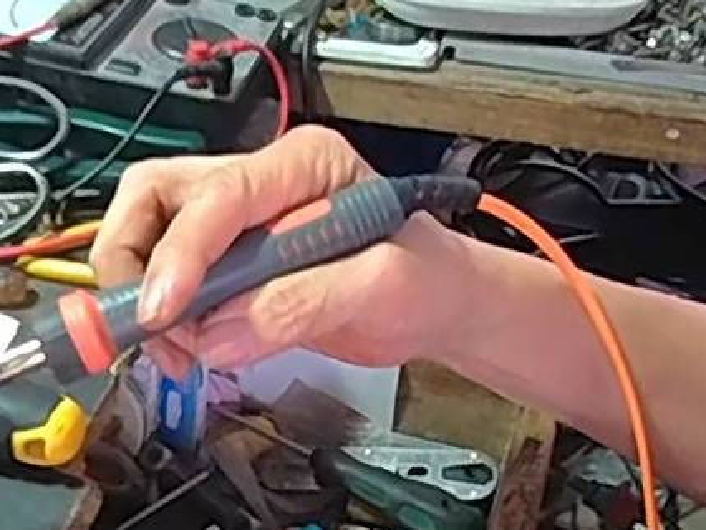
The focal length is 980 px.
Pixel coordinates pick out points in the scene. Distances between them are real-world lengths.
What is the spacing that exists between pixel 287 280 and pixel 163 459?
29.1 cm

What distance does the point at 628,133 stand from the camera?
1.828 feet

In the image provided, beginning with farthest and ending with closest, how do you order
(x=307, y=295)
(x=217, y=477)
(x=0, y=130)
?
(x=217, y=477) → (x=0, y=130) → (x=307, y=295)

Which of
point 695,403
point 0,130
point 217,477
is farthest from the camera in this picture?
point 217,477

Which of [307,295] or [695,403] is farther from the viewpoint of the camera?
[695,403]

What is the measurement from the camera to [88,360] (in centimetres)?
29.6

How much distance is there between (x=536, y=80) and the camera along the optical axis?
562 millimetres

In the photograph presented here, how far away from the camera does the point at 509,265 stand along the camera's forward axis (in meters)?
0.367

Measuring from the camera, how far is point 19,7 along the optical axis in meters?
0.509

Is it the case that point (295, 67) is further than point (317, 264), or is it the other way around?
point (295, 67)

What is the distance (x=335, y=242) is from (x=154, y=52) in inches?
9.27

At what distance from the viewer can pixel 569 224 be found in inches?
36.15

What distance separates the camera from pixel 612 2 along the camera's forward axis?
56.1cm

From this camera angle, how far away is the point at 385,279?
31.3 centimetres

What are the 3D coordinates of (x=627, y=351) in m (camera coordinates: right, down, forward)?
(0.106, 0.034, 0.384)

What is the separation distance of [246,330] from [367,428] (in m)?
0.281

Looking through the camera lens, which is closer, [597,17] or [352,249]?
[352,249]

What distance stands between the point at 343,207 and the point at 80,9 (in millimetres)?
258

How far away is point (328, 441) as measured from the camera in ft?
1.884

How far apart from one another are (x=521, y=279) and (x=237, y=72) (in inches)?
8.15

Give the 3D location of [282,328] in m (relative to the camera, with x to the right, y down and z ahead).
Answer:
(-0.022, 0.020, 0.303)

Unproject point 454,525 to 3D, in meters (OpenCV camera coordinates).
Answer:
(0.052, 0.134, 0.504)

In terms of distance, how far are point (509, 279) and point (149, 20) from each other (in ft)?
0.934
